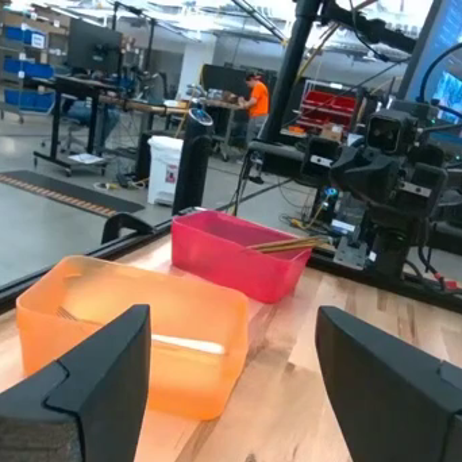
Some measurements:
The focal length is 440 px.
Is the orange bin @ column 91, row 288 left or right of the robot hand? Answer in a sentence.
Relative to my fingers, the orange bin is on my left.

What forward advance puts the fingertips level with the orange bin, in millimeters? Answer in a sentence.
The forward offset of the orange bin from the gripper's fingertips along the gripper's axis is 307 millimetres.

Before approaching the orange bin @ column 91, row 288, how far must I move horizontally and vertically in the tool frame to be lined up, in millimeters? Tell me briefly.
Move 117 millimetres left and 136 millimetres down.

